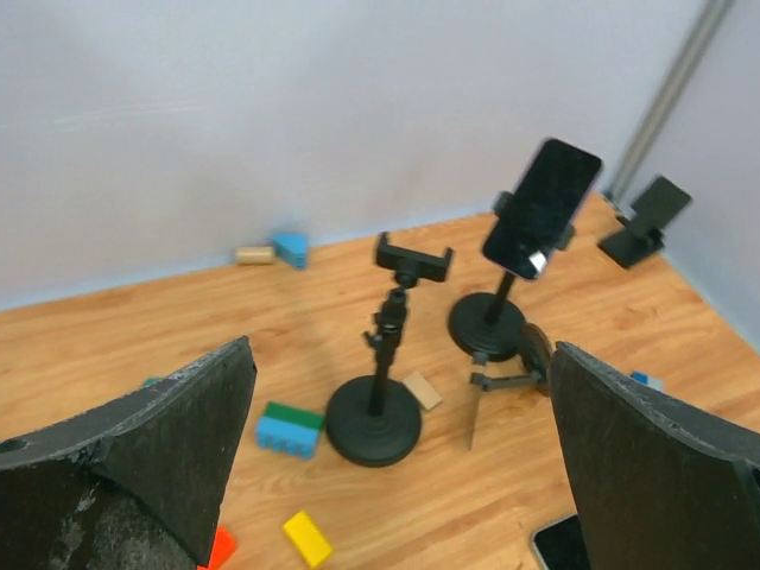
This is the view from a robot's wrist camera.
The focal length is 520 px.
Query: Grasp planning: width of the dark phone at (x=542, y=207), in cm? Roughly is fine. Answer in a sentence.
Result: Measured across, the dark phone at (x=542, y=207) comes to 6 centimetres.
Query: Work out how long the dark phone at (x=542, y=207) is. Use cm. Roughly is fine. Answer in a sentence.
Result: The real-world length of the dark phone at (x=542, y=207) comes to approximately 14 centimetres.
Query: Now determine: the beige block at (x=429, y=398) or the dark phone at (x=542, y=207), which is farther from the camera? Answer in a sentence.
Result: Seen from the camera, of the beige block at (x=429, y=398) and the dark phone at (x=542, y=207) the further one is the beige block.
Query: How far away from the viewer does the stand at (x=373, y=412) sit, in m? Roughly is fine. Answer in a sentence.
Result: Along the camera's viewing axis, the stand at (x=373, y=412) is 0.58 metres out.
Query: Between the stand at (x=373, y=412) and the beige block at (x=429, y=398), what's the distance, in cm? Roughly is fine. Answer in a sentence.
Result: The straight-line distance between the stand at (x=373, y=412) and the beige block at (x=429, y=398) is 8 centimetres.
